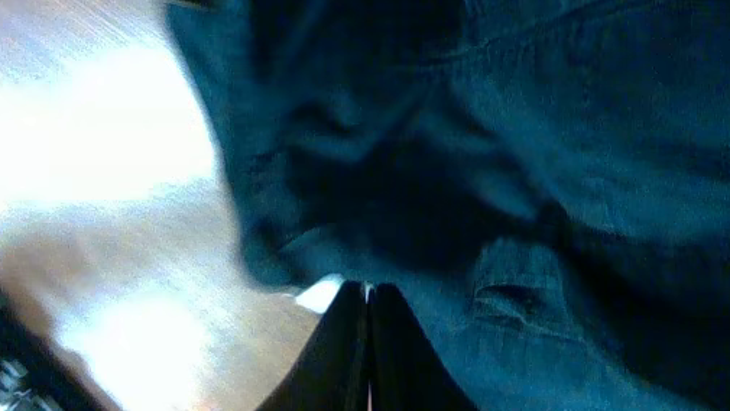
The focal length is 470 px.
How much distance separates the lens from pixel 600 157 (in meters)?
0.153

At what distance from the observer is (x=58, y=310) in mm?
331

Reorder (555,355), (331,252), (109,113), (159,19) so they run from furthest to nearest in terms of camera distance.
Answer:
(109,113)
(159,19)
(331,252)
(555,355)

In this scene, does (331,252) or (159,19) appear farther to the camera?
(159,19)

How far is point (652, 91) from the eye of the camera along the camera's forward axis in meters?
0.143

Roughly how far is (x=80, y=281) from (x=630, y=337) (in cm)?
31.9

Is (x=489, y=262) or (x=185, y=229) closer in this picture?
(x=489, y=262)

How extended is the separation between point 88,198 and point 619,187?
286mm

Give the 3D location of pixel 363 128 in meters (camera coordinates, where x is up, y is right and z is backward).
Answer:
(0.031, -0.001, -0.191)

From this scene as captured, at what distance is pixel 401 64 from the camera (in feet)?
0.587

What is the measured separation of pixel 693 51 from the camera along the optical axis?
0.445ft

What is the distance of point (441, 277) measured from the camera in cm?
18.2

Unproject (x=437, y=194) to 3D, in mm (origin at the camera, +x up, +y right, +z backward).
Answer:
(4, 29, -185)

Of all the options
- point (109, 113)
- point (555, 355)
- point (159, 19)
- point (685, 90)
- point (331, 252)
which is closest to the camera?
point (685, 90)

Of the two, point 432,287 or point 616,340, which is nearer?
point 616,340

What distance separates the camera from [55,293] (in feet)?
1.076

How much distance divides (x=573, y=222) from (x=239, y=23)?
0.490 ft

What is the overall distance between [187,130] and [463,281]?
0.155 m

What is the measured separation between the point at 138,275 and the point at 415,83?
20.6cm

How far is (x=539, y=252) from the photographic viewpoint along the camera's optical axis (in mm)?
167

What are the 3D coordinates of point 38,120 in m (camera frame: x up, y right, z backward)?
(0.053, -0.205, -0.294)

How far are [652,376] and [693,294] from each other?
30 millimetres

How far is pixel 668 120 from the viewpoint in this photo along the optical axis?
14.2 centimetres
